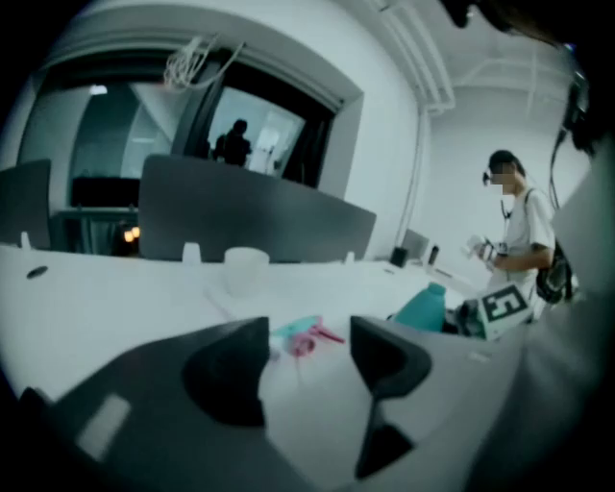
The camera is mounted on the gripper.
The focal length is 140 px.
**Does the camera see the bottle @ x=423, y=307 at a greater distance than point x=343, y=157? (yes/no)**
No

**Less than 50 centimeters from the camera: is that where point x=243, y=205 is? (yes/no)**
Yes

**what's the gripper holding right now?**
nothing, its jaws are open

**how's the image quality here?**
it's a bit blurry and washed out, with a fisheye look and dark corners.

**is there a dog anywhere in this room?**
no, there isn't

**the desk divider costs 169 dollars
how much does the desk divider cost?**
169 dollars

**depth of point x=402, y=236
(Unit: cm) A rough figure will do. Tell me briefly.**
Roughly 141 centimeters.

